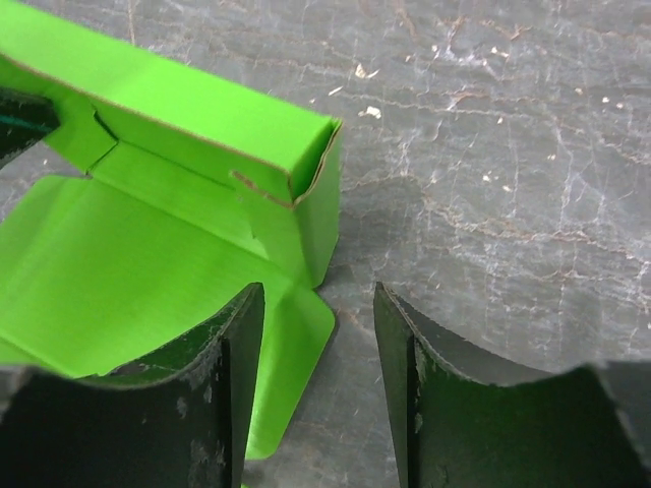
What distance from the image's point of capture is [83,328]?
171mm

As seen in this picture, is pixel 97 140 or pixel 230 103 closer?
pixel 230 103

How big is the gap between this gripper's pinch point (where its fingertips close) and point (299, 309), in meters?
0.024

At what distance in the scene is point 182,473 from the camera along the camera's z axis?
6.9 centimetres

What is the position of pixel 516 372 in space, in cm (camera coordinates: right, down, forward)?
(3.4, 2.2, 6.9)

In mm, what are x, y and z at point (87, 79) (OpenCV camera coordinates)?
(-66, -46, 110)

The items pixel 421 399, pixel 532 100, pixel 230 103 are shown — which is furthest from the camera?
pixel 532 100

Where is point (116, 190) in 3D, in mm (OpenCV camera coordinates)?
(-100, -26, 190)

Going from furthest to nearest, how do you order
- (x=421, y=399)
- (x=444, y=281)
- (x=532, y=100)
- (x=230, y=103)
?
(x=532, y=100) > (x=444, y=281) > (x=230, y=103) > (x=421, y=399)

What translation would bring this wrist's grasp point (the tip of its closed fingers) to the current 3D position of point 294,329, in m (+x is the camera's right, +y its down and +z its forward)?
(-0.010, 0.018, 0.018)

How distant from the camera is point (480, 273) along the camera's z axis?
0.578ft

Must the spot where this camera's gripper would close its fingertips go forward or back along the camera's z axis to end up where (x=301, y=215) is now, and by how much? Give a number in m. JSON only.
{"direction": "back", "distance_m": 0.036}

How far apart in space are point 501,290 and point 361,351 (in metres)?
0.067

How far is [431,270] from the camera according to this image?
17.7cm

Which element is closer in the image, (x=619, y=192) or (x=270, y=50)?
(x=619, y=192)

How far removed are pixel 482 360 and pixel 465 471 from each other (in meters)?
0.022

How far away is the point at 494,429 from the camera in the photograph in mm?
53

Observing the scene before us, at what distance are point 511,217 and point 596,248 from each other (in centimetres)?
4.0

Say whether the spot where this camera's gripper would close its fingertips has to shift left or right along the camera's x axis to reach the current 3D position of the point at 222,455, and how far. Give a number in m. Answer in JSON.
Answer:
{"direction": "left", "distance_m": 0.020}

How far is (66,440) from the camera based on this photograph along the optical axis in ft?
0.132

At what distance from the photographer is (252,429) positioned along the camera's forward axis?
0.157m

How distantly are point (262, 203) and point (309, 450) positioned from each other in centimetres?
10.3

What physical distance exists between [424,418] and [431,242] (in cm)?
11.1

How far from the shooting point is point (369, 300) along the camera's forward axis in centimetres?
17.4

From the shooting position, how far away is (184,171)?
19.0 centimetres

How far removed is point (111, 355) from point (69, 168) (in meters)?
0.097
